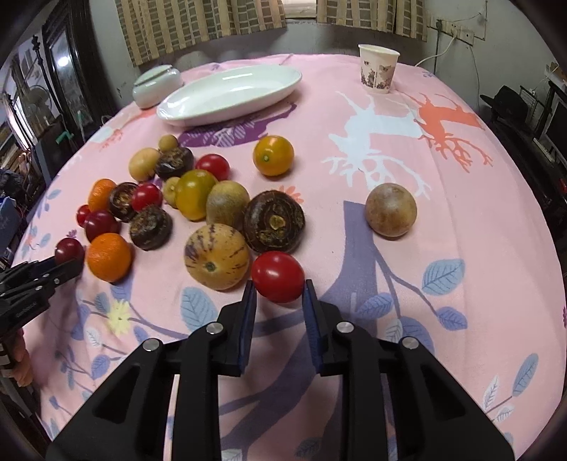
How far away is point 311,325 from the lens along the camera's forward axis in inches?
3.49

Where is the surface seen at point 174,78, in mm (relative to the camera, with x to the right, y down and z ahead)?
(-259, -375, 390)

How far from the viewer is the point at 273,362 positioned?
0.11 meters

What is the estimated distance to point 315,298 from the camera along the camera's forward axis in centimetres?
9.7

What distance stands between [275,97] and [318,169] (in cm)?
14.2

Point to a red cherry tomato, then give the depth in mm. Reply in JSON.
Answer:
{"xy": [278, 271], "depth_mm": 110}

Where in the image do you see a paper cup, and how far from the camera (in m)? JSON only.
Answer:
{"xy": [377, 68], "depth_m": 0.256}

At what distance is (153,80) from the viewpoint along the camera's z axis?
0.36 m

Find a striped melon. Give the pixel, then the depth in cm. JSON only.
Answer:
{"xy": [216, 255], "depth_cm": 12.1}

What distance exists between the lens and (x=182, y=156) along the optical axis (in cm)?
20.5

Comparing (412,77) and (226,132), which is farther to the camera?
(412,77)

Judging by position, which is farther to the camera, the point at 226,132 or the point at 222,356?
the point at 226,132

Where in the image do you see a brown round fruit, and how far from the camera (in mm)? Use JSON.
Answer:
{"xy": [391, 209], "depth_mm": 134}

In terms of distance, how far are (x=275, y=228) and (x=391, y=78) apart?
0.35 metres

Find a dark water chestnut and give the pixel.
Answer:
(273, 220)

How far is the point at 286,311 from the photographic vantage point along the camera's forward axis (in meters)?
0.13

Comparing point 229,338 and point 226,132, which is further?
point 226,132

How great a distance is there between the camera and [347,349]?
0.07 m

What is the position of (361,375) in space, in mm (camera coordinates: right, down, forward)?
(24, 42, 51)

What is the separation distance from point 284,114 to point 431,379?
1.007 feet

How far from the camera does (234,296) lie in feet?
0.46

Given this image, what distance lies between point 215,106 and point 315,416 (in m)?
0.41
